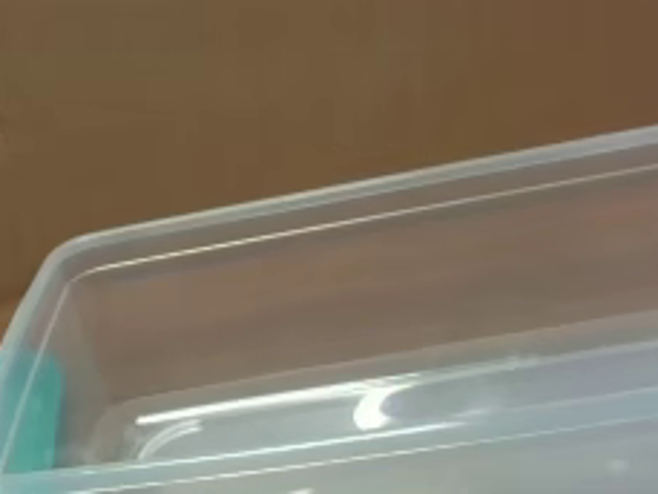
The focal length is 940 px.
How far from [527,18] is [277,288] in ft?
0.843

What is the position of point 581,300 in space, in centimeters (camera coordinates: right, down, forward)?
(11.1, 2.5, 45.2)

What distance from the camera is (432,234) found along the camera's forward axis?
42.9cm

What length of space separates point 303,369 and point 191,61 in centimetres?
22.2

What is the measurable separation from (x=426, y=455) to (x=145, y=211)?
393 mm

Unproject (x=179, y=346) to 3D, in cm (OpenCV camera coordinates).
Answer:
(-7.1, 4.7, 43.6)

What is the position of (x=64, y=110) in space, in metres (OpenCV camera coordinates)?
(-0.168, -0.087, 0.577)

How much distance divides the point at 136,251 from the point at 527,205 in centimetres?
17.0

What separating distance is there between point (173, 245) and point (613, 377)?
19.9 cm

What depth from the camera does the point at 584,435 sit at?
261 millimetres

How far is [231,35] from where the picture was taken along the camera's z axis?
57.0 centimetres

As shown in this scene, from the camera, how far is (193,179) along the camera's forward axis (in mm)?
607

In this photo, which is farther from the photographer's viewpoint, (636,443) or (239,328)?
(239,328)

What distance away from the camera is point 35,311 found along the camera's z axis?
1.155 feet

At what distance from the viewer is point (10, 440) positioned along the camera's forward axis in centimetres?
29.0

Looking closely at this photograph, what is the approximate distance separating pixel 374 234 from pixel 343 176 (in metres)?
0.196

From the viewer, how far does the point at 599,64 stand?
60.3 centimetres

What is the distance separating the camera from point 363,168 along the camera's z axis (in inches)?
24.24

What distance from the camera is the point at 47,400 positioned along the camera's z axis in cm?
34.6
